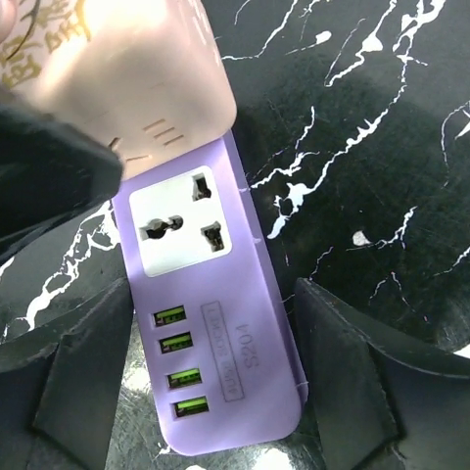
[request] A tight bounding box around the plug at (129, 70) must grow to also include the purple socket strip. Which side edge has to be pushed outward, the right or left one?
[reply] right
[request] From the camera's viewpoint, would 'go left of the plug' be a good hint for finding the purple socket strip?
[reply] no
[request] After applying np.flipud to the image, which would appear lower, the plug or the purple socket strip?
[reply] the plug
